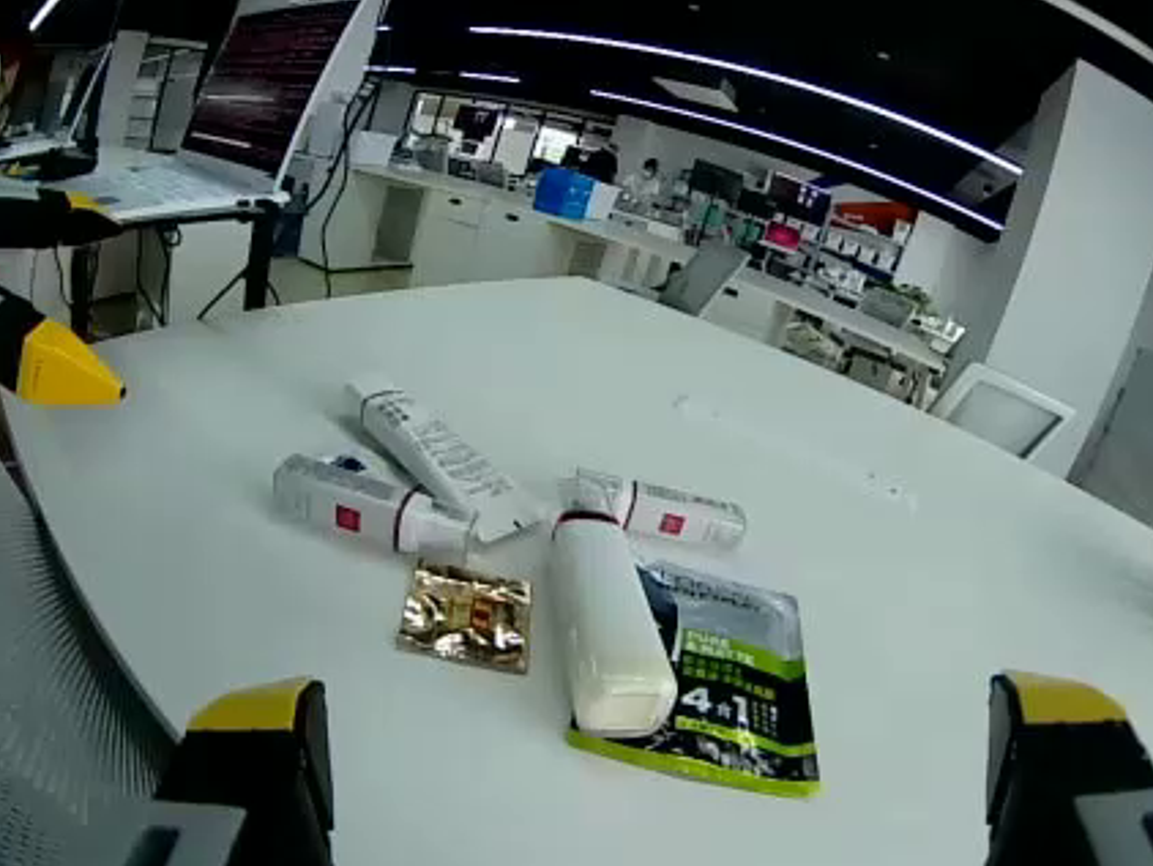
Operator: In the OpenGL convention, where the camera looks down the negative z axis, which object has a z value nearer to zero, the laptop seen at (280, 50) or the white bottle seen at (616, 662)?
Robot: The white bottle
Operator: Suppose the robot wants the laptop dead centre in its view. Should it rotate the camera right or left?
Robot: Left
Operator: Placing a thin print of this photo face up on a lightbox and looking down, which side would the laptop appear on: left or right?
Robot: Left
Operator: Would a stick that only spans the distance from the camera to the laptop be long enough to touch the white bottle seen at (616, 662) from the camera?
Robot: Yes
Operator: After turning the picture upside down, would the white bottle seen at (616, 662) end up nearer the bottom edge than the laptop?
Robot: No
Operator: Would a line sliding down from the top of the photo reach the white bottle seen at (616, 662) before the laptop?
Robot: No
